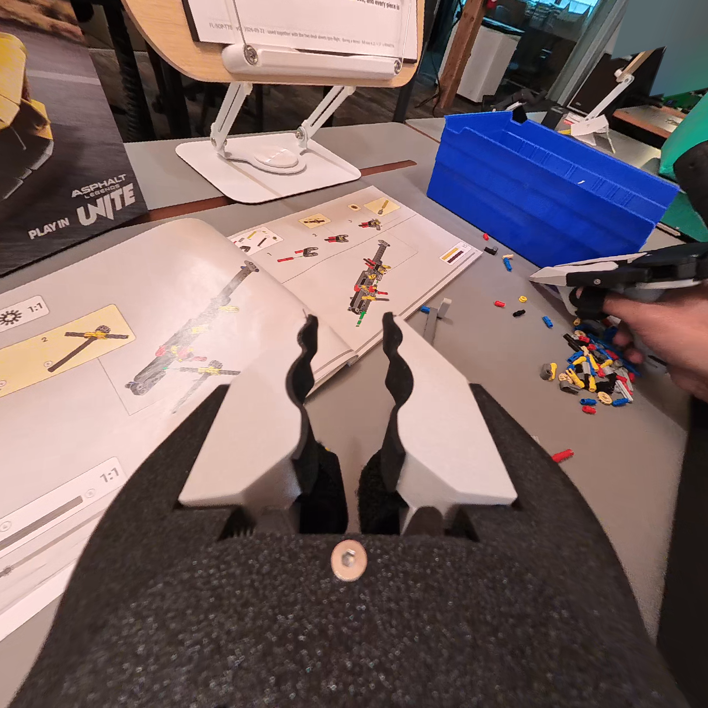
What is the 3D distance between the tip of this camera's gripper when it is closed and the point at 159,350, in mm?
153

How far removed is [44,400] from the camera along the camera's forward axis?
0.18 m

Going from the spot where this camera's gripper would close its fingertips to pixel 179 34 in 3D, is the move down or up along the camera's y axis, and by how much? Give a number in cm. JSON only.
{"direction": "up", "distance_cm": 22.9}

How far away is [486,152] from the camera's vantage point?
0.38m

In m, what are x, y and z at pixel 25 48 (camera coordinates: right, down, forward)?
(-0.207, -0.193, 0.188)

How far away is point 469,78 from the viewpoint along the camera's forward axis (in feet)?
13.20

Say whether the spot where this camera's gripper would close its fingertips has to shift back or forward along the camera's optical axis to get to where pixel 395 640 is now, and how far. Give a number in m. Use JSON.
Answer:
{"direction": "back", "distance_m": 0.111}

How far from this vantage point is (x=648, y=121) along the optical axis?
1851mm

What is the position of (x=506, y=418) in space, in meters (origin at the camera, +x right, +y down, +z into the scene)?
(0.043, 0.018, 0.083)

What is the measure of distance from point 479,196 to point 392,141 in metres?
0.29

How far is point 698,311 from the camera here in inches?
9.89

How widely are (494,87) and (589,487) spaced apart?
19.187ft

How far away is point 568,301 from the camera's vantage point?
13.43 inches

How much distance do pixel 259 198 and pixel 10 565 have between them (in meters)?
0.37

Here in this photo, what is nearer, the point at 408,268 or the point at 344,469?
the point at 344,469

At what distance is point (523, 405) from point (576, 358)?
0.328 feet

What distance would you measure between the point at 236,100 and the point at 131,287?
24.0cm

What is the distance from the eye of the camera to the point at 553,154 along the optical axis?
489 mm

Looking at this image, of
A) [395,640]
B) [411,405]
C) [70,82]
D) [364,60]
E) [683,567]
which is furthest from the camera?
[364,60]

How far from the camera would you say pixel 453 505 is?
6.3 cm

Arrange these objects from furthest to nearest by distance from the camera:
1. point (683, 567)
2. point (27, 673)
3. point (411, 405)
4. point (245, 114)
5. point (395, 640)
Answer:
1. point (245, 114)
2. point (683, 567)
3. point (27, 673)
4. point (411, 405)
5. point (395, 640)

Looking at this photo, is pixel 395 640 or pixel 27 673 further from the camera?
pixel 27 673

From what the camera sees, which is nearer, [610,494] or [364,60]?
[610,494]

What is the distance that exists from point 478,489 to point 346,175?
1.620 feet

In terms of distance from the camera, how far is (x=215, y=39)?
0.24 m

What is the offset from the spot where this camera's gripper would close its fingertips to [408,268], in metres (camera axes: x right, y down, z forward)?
(0.062, -0.084, 0.188)

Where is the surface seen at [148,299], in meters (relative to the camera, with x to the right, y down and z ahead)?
(-0.159, -0.042, 0.229)
